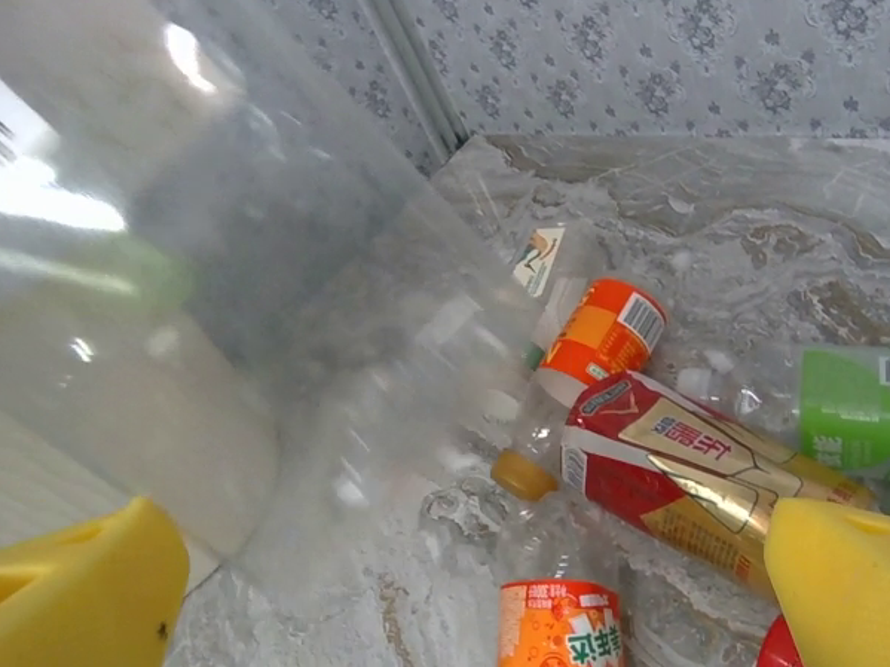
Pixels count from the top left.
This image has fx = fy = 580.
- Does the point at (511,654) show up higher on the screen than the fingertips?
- no
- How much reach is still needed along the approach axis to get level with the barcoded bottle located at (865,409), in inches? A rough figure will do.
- 6 in
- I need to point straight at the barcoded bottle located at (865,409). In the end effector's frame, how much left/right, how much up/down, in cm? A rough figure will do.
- right 18 cm, down 8 cm
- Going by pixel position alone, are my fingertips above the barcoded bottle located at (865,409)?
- no
